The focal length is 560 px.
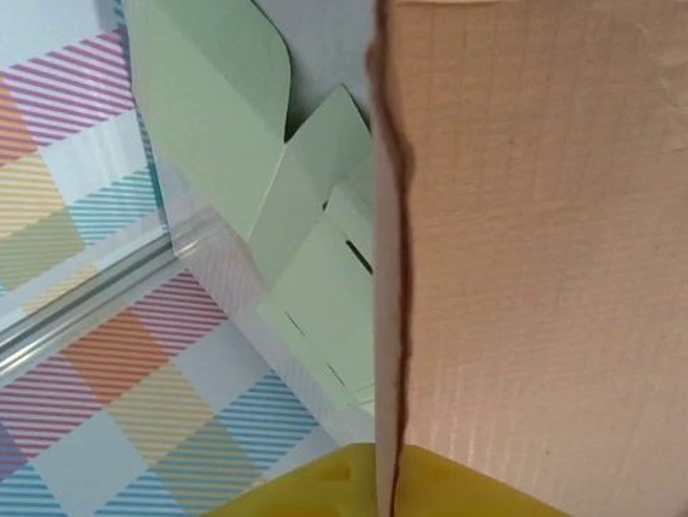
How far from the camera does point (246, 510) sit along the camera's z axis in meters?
0.070

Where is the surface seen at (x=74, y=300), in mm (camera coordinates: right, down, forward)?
(-318, 50, 672)

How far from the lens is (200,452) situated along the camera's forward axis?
0.640 metres

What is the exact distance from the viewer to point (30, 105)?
1.422ft

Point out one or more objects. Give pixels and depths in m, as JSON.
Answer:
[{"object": "salmon paper box", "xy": [565, 236], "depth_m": 0.128}]

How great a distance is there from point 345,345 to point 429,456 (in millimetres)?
260

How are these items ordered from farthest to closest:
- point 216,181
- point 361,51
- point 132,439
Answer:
point 132,439 > point 216,181 > point 361,51

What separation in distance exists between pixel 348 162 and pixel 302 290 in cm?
12.7

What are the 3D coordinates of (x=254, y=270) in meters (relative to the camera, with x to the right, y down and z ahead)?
(-0.075, 0.010, 0.478)

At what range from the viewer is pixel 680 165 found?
12.0 centimetres

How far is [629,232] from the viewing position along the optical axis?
0.423 ft

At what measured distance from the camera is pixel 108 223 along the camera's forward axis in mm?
617

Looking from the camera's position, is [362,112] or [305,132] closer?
[362,112]

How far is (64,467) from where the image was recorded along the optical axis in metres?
0.610

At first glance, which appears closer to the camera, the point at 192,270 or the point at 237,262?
the point at 237,262

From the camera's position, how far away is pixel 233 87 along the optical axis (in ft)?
0.907

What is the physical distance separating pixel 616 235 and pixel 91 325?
671 mm

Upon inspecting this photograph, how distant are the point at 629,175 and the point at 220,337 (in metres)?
0.634
